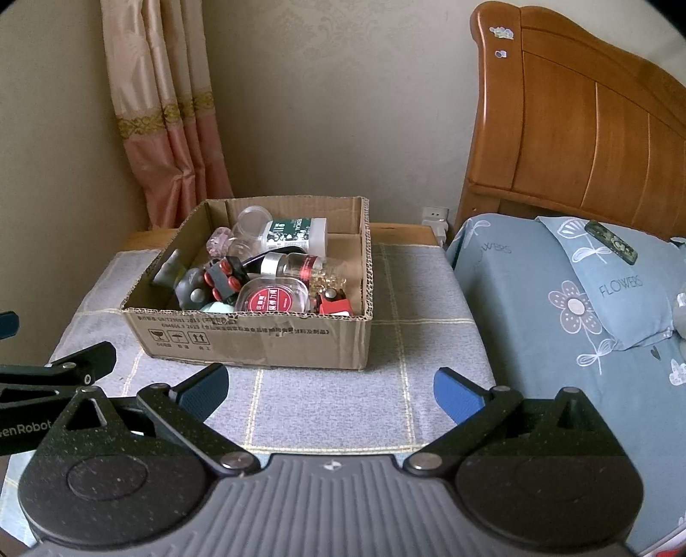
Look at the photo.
**Question:** In terms of distance to the camera, which is greater: the spot at pixel (185, 172) or the spot at pixel (428, 155)?
**Answer:** spot at pixel (428, 155)

**Question:** Please estimate how far the spot at pixel (404, 202) lies from the spot at pixel (567, 92). Measure in meters. Leave out the unit.
**Answer:** 0.646

**Question:** Check if the spot at pixel (404, 202) is closer to camera than the spot at pixel (480, 427).
**Answer:** no

**Question:** Who's closer to the camera, the spot at pixel (329, 387) or the spot at pixel (69, 256)?
**Answer:** spot at pixel (329, 387)

**Question:** Camera-to-spot at pixel (567, 92) range? Measure in meters. Leave out the unit.
**Answer:** 0.536

**Question:** Length of the straight line joining the spot at pixel (480, 427) and the spot at pixel (69, 256)? Measure in meters. Leave out the unit.
**Answer:** 0.762

